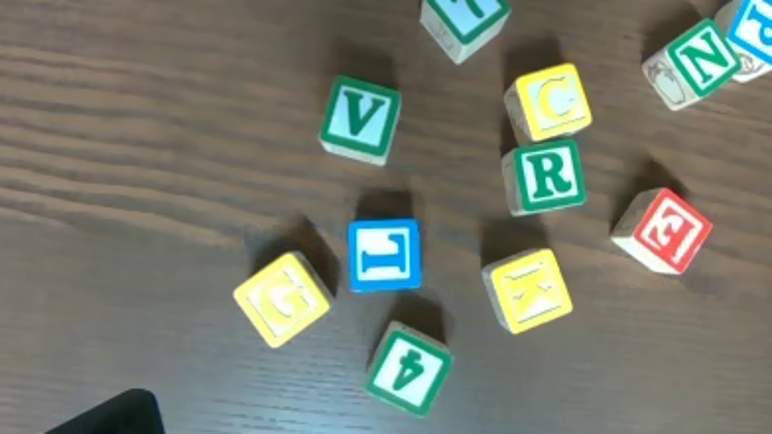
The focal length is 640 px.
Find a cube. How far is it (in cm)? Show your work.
Position in the image: (282, 298)
Edge pixels: (253, 321), (316, 274)
Size in the image = √((316 − 253)² + (321 − 274)²) = 79 px
Actual size ≈ 3.2 cm
Depth = focal length × actual size ÷ size in the image = 640 × 3.2 ÷ 79 = 25.9 cm
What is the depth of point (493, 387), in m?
0.310
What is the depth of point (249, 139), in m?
0.303
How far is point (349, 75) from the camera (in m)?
0.311
